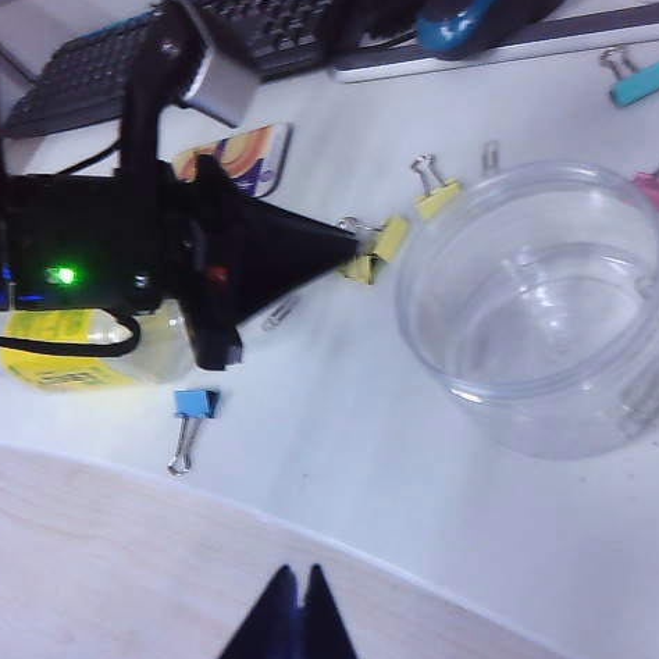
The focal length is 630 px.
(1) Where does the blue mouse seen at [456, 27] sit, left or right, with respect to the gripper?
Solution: right
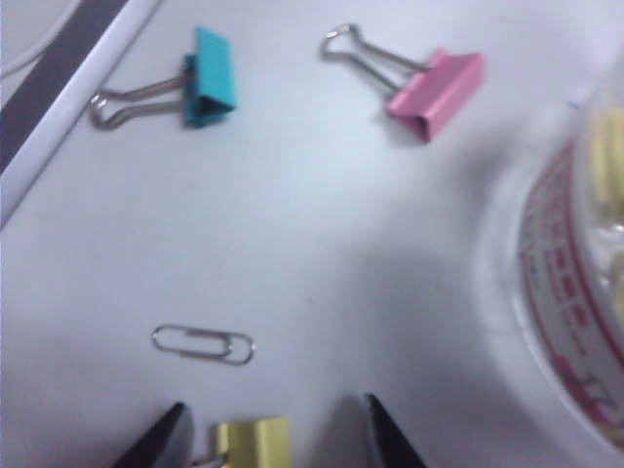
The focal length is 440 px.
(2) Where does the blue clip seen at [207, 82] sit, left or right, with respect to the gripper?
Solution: left
